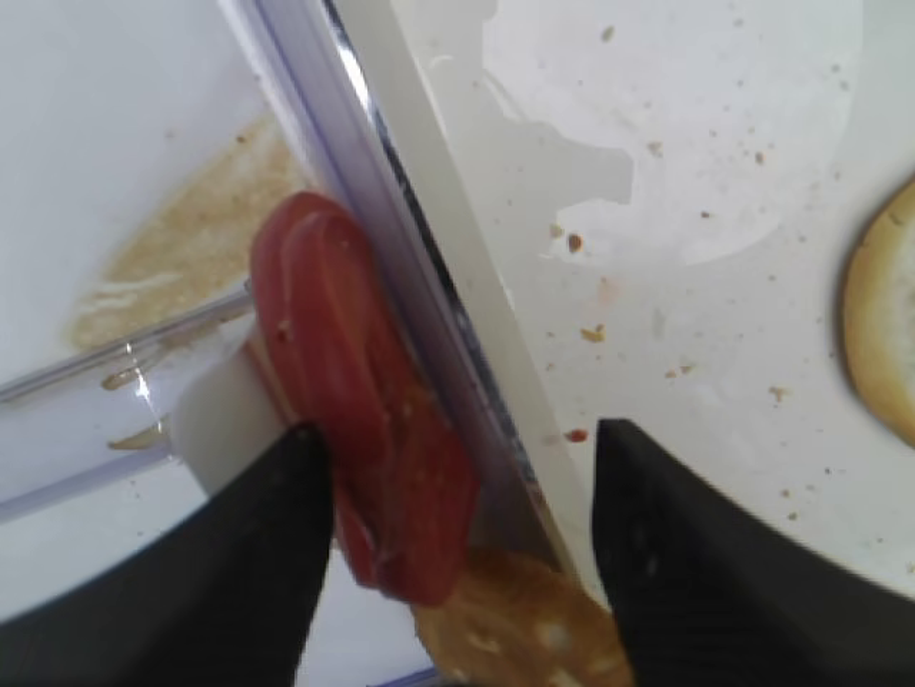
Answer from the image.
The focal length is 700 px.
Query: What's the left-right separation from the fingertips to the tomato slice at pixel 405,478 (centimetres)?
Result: Left by 1.1 cm
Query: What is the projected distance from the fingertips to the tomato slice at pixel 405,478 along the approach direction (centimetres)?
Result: 0.6 cm
